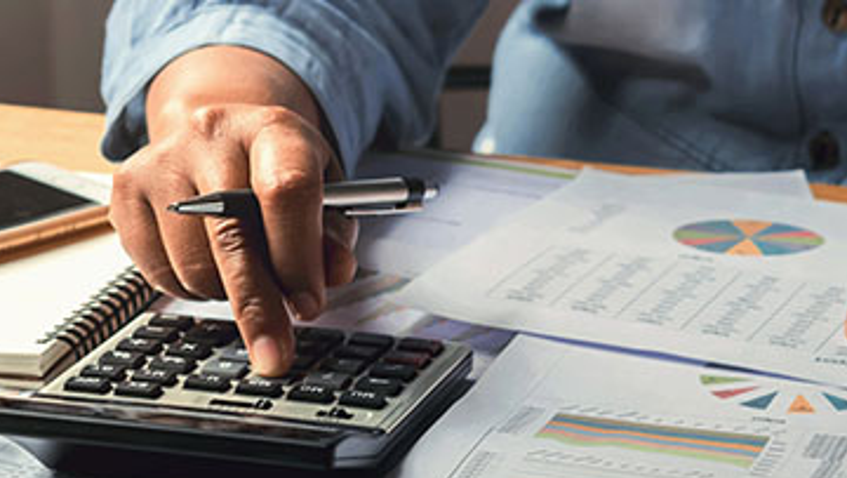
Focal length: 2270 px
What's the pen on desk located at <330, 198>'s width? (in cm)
1.2 cm.
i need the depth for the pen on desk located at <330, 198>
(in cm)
113.4 cm.
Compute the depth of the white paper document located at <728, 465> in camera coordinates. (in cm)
99.1 cm.
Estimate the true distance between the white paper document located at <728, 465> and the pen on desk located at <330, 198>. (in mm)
265 mm.
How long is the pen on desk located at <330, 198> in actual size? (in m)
0.136 m.
